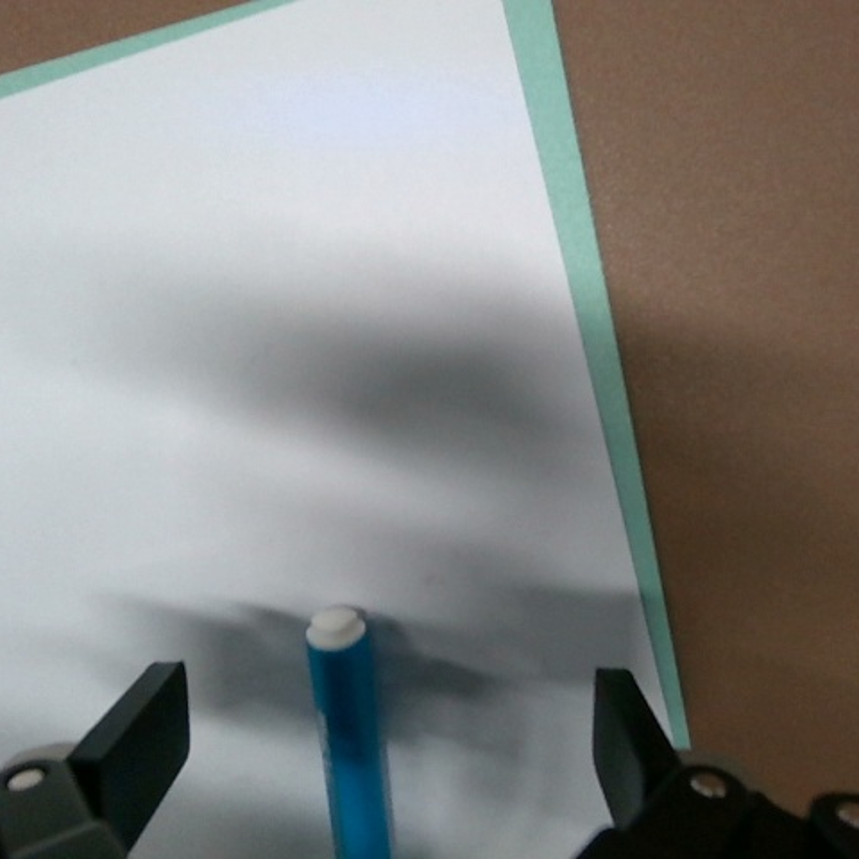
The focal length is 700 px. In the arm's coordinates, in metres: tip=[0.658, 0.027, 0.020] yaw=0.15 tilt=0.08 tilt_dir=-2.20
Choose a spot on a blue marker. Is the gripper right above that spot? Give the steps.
Blue marker: at (349, 743)
Going straight down, the gripper lands at: (406, 640)
Offset right in the image ≈ -0.014 m
Offset up in the image ≈ -0.023 m
Image right, in the arm's axes = (cos(yaw), sin(yaw)) = (cos(0.15), sin(0.15)) = (0.989, 0.149)
Image up, in the arm's axes = (-sin(yaw), cos(yaw)) = (-0.149, 0.989)
Move = offset right * image right + offset up * image up = -0.014 * (0.989, 0.149) + (-0.023) * (-0.149, 0.989) = (-0.010, -0.025) m
New position = tip + move = (0.658, 0.027) + (-0.010, -0.025) = (0.648, 0.002) m
Distance to move = sqrt((-0.010)^2 + (-0.025)^2) = 0.027 m
Lined up (within 0.02 m)? 0.027 >= 0.02, so no
